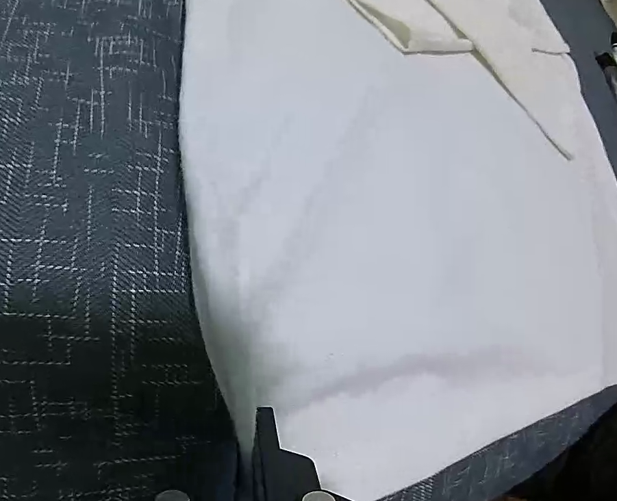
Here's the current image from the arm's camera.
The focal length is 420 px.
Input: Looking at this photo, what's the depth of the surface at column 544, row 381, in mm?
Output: 216 mm
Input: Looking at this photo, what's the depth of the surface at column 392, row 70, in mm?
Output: 206 mm
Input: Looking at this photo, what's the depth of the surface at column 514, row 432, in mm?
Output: 191 mm
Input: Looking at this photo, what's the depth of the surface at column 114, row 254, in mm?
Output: 109 mm
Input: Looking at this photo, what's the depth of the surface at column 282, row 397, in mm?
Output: 131 mm
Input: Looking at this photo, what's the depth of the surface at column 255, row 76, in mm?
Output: 157 mm
